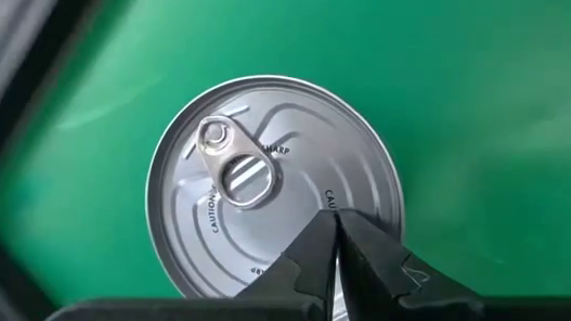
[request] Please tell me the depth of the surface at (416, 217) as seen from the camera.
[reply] 12 cm
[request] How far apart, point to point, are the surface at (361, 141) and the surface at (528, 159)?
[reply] 6 cm
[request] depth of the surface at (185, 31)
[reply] 14 cm
